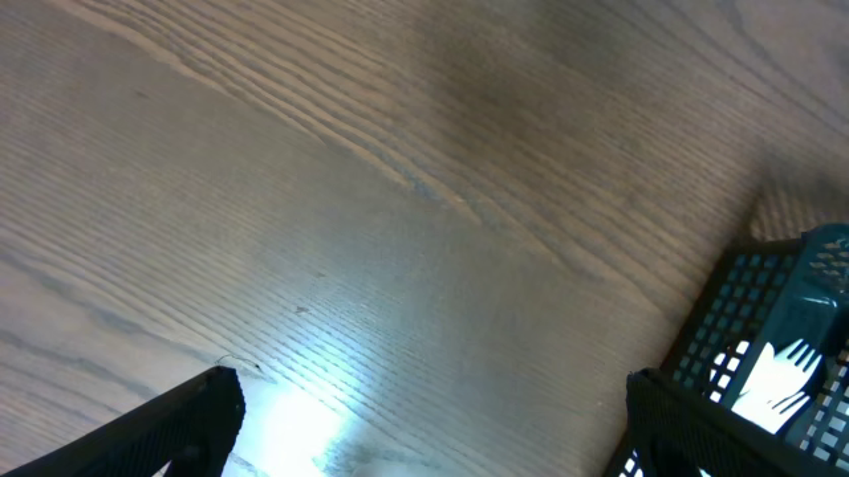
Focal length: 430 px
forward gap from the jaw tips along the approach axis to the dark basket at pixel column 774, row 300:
0.149m
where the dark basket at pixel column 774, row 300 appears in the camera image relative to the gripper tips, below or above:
above
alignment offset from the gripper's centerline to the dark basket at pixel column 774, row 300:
0.213m to the right, then 0.077m down
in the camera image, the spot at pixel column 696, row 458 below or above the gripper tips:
below
